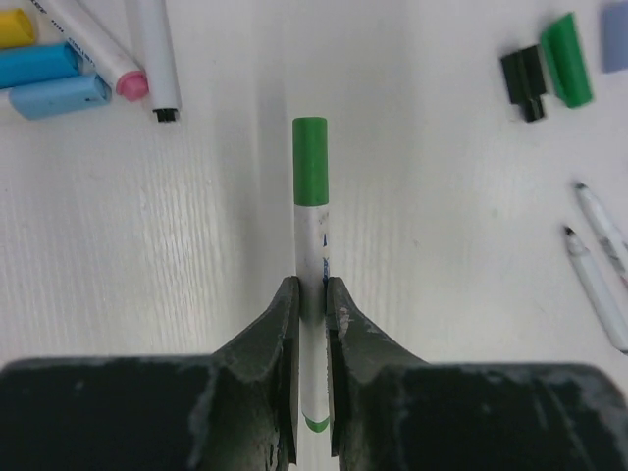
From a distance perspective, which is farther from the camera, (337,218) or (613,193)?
(613,193)

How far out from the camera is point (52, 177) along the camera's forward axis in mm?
155

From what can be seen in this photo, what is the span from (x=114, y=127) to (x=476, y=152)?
16.2cm

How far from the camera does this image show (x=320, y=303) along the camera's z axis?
0.145 metres

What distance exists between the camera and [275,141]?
167mm

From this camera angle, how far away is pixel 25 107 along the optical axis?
0.140m

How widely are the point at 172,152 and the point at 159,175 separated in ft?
0.036

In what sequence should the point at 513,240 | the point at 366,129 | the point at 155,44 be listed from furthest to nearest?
the point at 513,240 > the point at 366,129 > the point at 155,44

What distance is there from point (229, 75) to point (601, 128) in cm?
18.5

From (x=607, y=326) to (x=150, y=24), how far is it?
26.9cm

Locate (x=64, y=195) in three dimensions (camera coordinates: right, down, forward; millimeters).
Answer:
(-106, -16, 157)

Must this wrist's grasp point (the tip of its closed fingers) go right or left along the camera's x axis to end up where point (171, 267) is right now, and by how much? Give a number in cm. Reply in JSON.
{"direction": "left", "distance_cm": 6.4}

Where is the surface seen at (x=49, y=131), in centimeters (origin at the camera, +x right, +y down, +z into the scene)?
(-10.8, -4.1, 15.2)

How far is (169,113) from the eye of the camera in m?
0.153

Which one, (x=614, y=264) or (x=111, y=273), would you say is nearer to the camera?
(x=111, y=273)

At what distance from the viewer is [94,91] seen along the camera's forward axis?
5.65 inches

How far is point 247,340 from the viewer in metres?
0.085

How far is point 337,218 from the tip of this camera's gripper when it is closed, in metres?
0.041

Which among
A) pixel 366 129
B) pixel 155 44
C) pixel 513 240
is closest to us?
pixel 155 44

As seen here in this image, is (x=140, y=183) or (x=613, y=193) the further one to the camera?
(x=613, y=193)

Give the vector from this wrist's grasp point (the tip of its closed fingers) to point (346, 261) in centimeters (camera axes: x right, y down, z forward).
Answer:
(1.5, -0.6, 3.3)

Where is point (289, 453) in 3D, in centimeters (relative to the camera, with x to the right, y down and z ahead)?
(-0.7, 4.8, 8.3)

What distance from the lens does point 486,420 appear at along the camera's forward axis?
0.101 ft

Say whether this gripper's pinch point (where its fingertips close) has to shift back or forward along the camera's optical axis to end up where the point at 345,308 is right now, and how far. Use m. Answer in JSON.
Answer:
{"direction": "back", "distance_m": 0.042}

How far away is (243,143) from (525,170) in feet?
0.451

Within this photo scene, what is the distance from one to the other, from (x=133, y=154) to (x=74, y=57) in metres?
0.041

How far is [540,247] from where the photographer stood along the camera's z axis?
19.9cm
